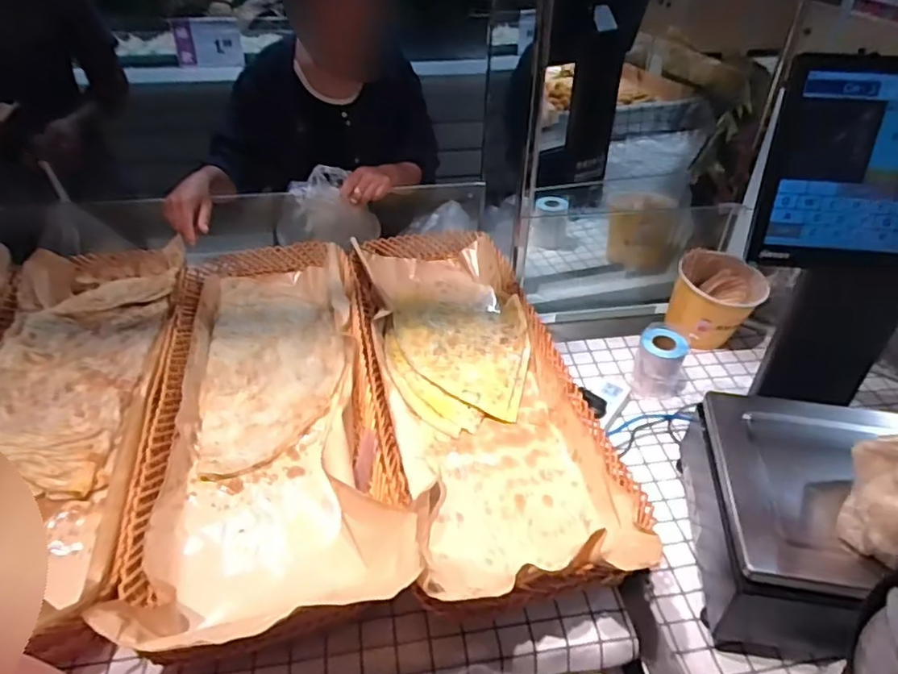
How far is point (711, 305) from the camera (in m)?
1.140
